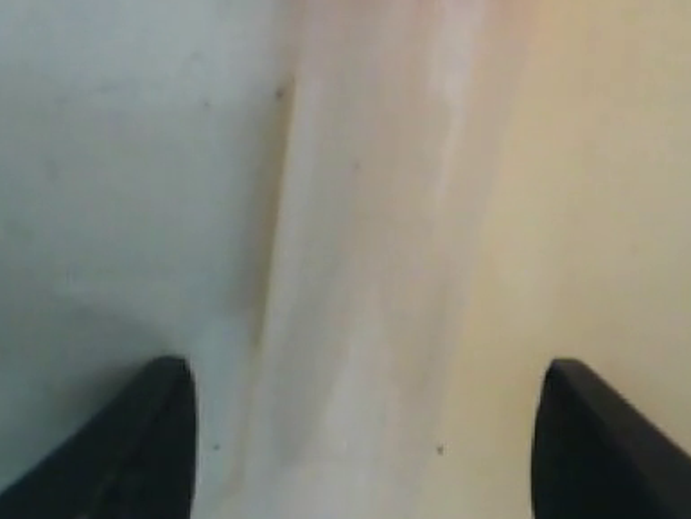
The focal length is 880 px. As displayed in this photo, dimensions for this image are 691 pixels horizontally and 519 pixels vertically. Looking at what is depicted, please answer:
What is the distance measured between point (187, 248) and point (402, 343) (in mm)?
38

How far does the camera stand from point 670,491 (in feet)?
0.285

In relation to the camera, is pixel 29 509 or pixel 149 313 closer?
pixel 29 509

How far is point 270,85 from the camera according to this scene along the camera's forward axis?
0.380 feet

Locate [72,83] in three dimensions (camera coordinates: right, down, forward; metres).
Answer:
(-0.031, -0.020, 0.101)

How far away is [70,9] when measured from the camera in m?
0.098

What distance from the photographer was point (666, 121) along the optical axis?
10.9cm

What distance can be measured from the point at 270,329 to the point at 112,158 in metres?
0.037

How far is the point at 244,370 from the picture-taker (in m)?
0.132

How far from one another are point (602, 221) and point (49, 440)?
7.8cm

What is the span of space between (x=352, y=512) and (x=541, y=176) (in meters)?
0.064

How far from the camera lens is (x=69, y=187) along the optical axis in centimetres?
10.6

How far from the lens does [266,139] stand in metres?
0.119

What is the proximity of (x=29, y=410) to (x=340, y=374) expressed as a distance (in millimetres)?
45

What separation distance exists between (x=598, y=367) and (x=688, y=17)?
49 millimetres

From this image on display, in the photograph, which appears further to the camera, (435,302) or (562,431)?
(435,302)

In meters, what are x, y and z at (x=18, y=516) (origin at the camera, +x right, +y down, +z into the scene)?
(-0.029, 0.022, 0.081)

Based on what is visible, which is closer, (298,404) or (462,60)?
(462,60)

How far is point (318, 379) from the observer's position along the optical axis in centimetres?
13.7

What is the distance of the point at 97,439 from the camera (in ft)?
0.312

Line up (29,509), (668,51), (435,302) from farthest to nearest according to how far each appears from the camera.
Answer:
(435,302), (668,51), (29,509)

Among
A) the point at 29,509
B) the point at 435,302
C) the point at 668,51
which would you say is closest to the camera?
the point at 29,509

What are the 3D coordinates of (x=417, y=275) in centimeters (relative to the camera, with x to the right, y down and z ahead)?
(1.1, 0.2, 13.2)
